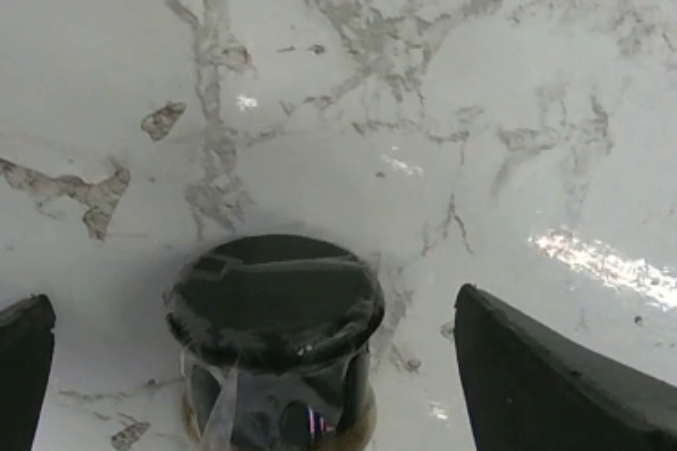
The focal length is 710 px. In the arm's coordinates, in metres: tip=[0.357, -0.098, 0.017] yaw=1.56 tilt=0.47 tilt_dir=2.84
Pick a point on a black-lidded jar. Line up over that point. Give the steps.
Black-lidded jar: pixel (273, 314)
Going straight down, the gripper lands at: (249, 305)
Gap right in the picture ≈ 0.001 m
Gap up in the picture ≈ 0.011 m
Picture right, in the arm's axes = (cos(yaw), sin(yaw)) = (cos(1.56), sin(1.56)) = (0.011, 1.000)
Picture up, in the arm's axes = (-sin(yaw), cos(yaw)) = (-1.000, 0.011)
Move = gap right · picture right + gap up · picture up = 0.001 · (0.011, 1.000) + 0.011 · (-1.000, 0.011) = (-0.011, 0.001) m
New position = tip + move = (0.357, -0.098) + (-0.011, 0.001) = (0.346, -0.097) m
Length of the move = √((-0.011)² + 0.001²) = 0.011 m
Lined up to begin with (within 0.02 m)? 0.011 < 0.02, so yes
